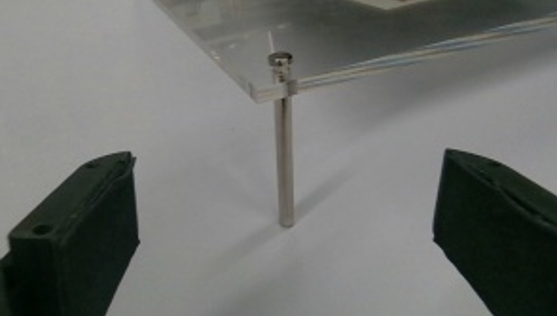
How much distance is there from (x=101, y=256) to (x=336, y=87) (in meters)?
0.178

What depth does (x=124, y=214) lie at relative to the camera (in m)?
0.088

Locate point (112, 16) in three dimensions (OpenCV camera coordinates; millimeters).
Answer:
(-119, -102, 281)

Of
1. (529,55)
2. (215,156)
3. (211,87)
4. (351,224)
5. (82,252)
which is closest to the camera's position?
(82,252)

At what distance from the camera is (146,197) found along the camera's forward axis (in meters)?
0.173

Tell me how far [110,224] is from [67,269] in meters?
0.018

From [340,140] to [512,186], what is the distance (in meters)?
0.121

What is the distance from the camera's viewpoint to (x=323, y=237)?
0.537 ft

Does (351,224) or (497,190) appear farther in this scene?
(351,224)

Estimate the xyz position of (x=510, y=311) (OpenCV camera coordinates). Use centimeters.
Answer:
(4.2, 2.8, 7.9)

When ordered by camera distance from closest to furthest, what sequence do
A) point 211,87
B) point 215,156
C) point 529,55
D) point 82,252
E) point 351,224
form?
1. point 82,252
2. point 351,224
3. point 215,156
4. point 211,87
5. point 529,55

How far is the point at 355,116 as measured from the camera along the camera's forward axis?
215 millimetres

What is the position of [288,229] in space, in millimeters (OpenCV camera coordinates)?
(4, 29, 166)

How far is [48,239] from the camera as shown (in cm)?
6.1

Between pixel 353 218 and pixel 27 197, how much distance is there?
140 mm

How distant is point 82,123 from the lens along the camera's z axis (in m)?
0.203

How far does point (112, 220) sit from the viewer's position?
0.082 meters

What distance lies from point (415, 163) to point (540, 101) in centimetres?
9.0

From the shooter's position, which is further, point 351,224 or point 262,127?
point 262,127

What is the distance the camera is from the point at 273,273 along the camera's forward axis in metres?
0.152

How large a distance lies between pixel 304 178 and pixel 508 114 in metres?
0.117

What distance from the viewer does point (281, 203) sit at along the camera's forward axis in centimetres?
16.1

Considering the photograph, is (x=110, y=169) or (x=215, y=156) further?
(x=215, y=156)
